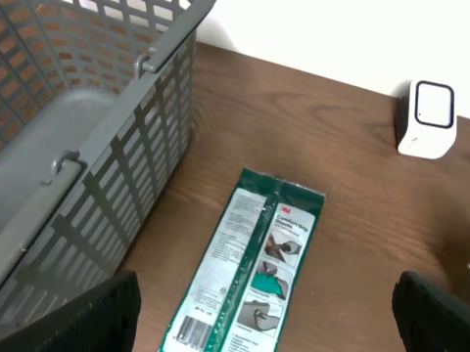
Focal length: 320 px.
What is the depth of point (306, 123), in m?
0.596
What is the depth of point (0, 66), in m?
0.410
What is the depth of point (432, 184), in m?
0.561
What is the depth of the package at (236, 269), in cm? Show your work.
True span ≈ 13.0 cm
Edge pixels: (202, 259), (292, 288)
Apparent span = √((292 - 202)² + (288 - 259)²) = 95 px
Depth = focal length · true span / apparent span = 320 · 13.0 / 95 = 43.8 cm
